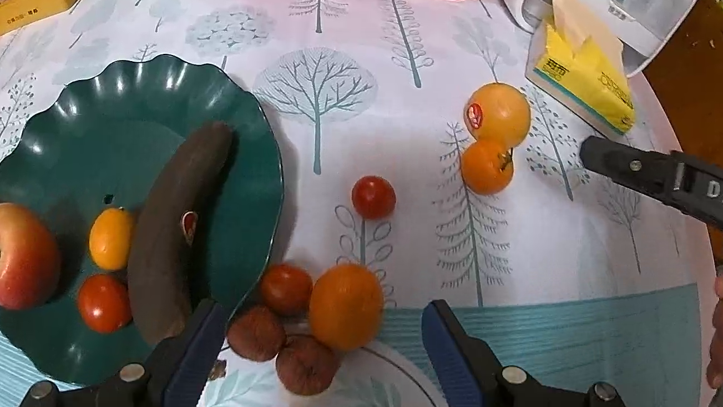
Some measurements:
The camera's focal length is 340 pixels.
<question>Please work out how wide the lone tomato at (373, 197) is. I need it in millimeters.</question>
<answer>Around 28mm</answer>
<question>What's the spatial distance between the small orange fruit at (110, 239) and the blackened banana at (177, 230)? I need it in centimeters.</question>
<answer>Around 4.2cm</answer>
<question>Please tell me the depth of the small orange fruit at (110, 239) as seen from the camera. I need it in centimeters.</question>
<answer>Around 16.8cm</answer>
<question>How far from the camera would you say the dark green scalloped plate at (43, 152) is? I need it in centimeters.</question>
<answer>Around 21.0cm</answer>
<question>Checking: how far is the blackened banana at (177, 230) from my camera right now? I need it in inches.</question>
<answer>Around 6.9in</answer>
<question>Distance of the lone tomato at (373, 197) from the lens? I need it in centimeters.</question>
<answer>Around 20.4cm</answer>
